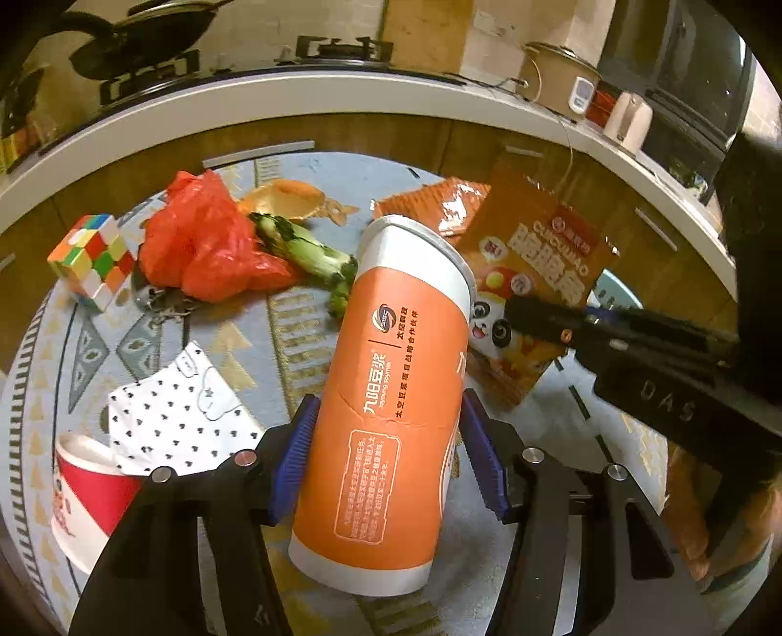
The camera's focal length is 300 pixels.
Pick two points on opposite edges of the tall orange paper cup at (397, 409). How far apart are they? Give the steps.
Physical size ≈ 4.4 cm
Endpoints: (322, 392), (457, 423)
Size in the image = √((457 - 322)² + (423 - 392)²) = 139 px
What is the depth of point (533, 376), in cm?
14.3
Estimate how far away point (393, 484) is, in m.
0.075
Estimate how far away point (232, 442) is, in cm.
12.1
